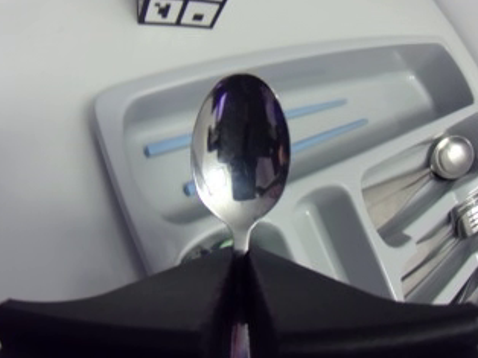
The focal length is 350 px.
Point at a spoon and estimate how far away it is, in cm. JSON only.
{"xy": [239, 136], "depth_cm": 9.9}
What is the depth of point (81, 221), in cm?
17.3
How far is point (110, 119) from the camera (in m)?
0.168
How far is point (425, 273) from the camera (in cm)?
25.8
